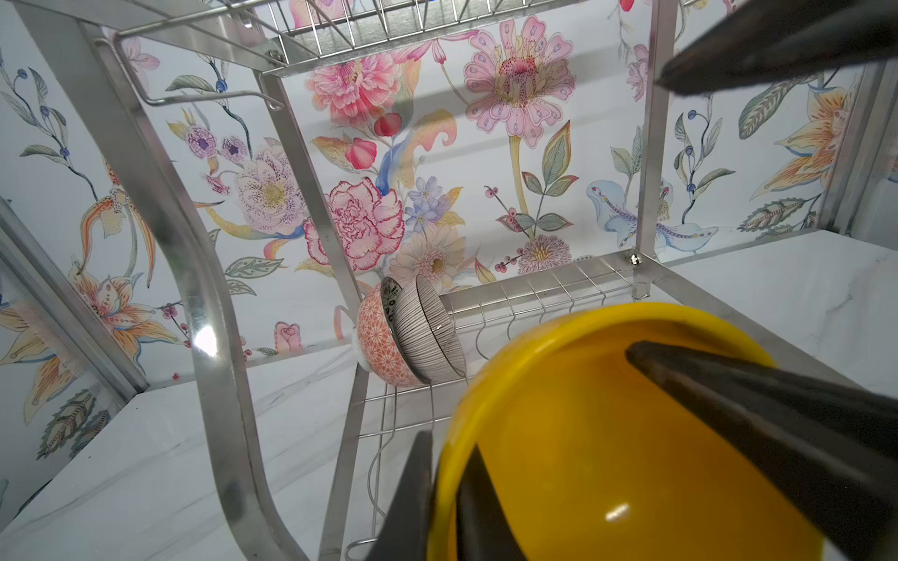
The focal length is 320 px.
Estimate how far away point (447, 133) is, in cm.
43.4
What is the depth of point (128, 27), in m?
0.133
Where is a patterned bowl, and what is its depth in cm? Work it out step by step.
Pixel: (381, 353)
Opposite edges: (373, 289), (394, 385)
Size in the image = sqrt((394 - 373)^2 + (385 - 289)^2) = 98 px
Actual size: about 9.0 cm
Depth = focal length * actual size / size in the image = 320 * 9.0 / 98 = 29.4 cm
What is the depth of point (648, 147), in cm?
34.6
